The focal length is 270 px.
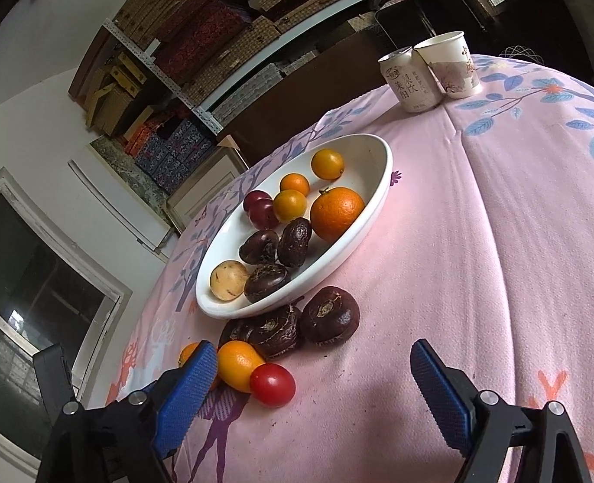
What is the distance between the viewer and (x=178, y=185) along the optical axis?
1543mm

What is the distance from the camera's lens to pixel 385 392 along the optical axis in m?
0.117

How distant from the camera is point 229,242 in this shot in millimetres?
358

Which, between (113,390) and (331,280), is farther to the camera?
(113,390)

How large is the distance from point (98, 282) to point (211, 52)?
4.138ft

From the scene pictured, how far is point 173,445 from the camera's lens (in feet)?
0.192

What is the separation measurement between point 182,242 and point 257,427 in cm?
58.5

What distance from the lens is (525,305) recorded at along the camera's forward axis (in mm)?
91

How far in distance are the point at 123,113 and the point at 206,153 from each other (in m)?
0.620

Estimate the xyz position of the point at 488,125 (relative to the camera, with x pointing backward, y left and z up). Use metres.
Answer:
(-0.192, -0.181, 0.120)

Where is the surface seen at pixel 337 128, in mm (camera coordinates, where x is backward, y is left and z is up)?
(-455, -70, 208)

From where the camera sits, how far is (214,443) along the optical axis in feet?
0.529

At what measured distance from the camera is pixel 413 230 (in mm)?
183

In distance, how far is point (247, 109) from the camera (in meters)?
1.133

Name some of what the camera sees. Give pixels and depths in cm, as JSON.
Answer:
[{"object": "can", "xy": [410, 80], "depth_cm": 27.8}]

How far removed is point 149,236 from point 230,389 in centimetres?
149.1

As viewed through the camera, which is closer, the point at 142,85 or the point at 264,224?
the point at 264,224

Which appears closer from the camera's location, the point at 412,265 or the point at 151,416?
the point at 151,416
